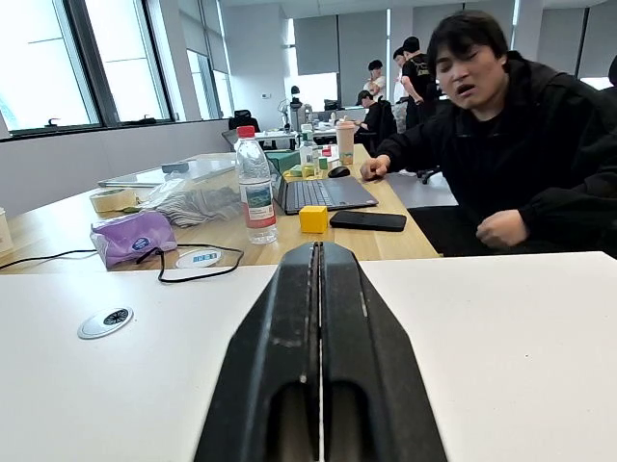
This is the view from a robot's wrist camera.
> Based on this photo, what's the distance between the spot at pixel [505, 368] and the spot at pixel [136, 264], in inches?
My estimate is 22.9 inches.
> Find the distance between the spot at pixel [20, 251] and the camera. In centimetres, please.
The camera is 64.4 centimetres from the spot at pixel [20, 251].
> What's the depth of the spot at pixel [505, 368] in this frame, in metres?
Around 0.262 metres.
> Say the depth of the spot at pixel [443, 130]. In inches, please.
Close to 37.8 inches.
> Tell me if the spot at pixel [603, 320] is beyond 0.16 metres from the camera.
yes
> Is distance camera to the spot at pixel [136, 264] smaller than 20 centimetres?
no
